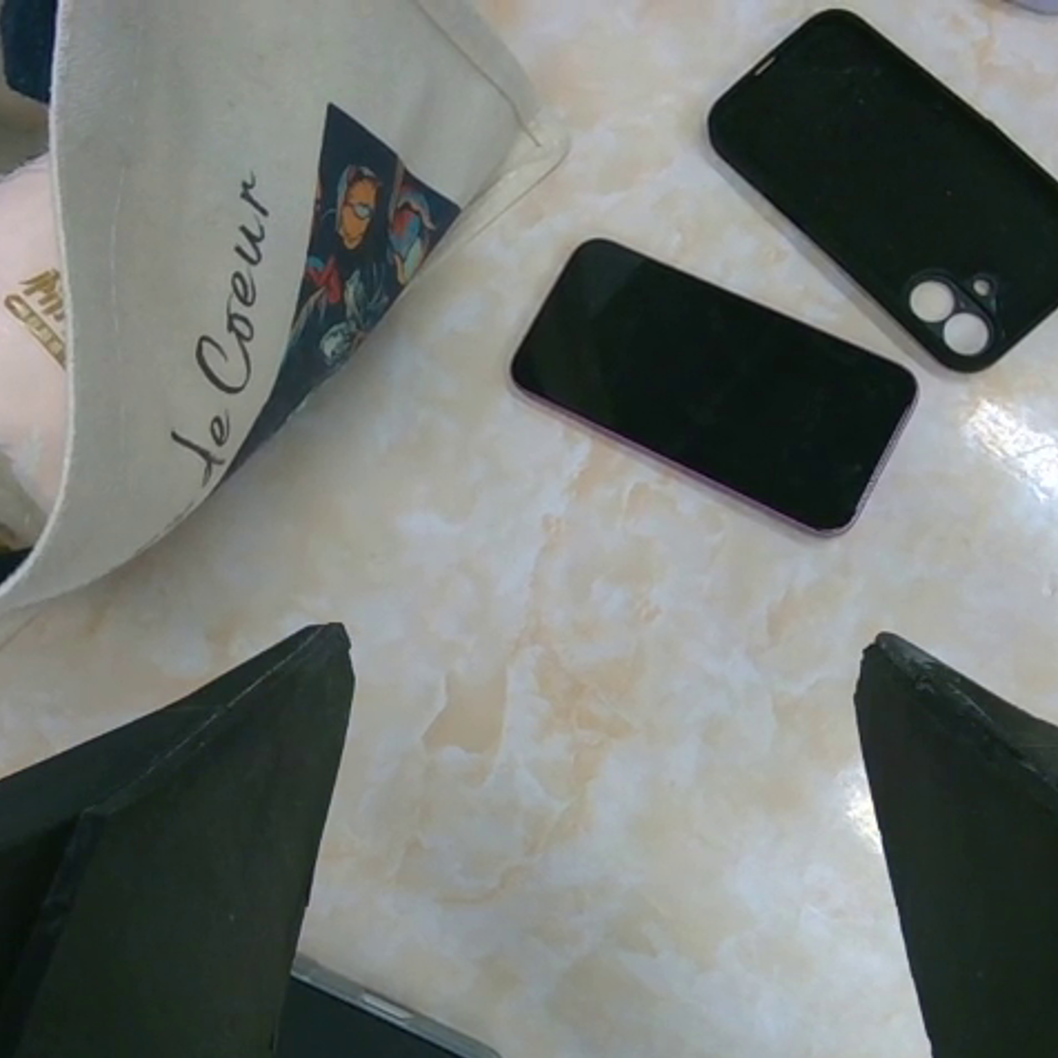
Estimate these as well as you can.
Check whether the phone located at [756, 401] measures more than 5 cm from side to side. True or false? True
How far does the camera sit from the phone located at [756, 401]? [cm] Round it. Roughly 36 cm from the viewpoint.
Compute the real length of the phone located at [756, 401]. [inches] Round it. Approximately 6 in.
